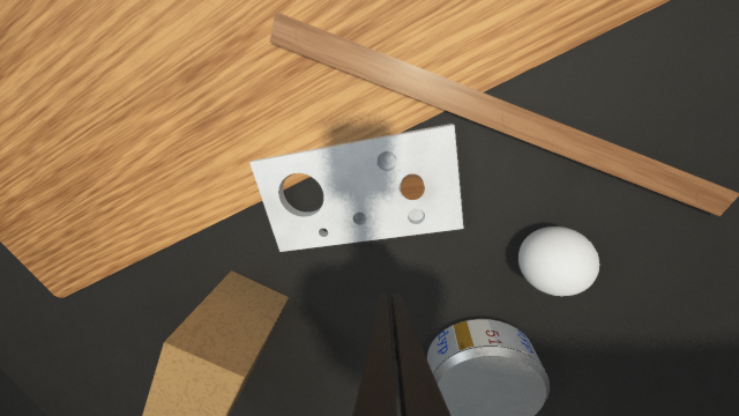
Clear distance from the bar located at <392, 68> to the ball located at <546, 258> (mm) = 39
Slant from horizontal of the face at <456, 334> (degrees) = 90
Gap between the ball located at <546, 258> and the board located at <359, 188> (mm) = 38
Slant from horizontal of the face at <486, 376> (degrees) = 0
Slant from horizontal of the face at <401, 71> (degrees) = 0
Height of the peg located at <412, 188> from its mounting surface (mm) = 8
